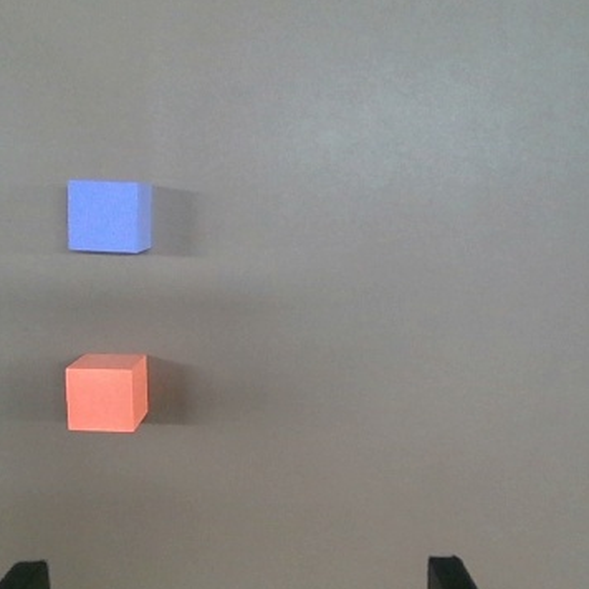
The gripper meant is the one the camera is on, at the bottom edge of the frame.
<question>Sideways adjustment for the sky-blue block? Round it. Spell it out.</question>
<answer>five inches left</answer>
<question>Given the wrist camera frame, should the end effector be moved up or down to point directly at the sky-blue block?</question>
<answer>up</answer>
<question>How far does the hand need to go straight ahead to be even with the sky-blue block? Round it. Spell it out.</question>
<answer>sixteen inches</answer>
